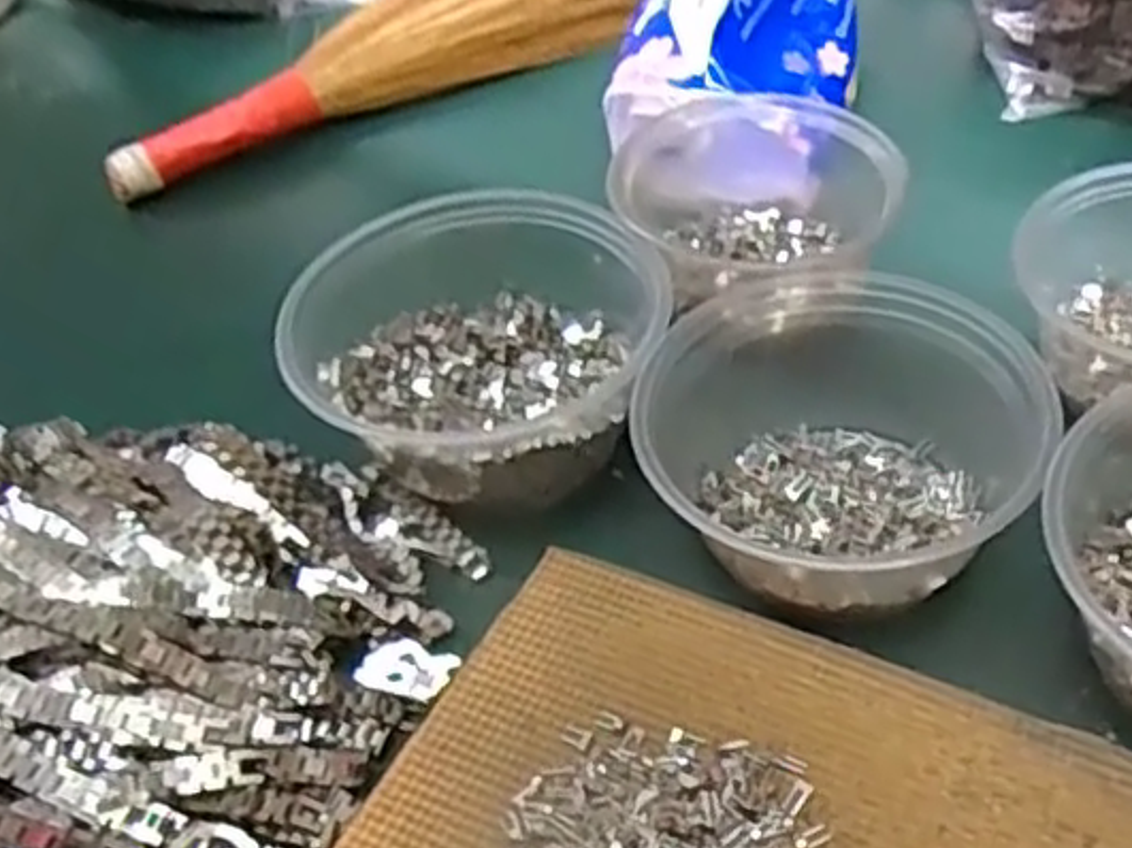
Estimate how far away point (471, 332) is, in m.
0.429
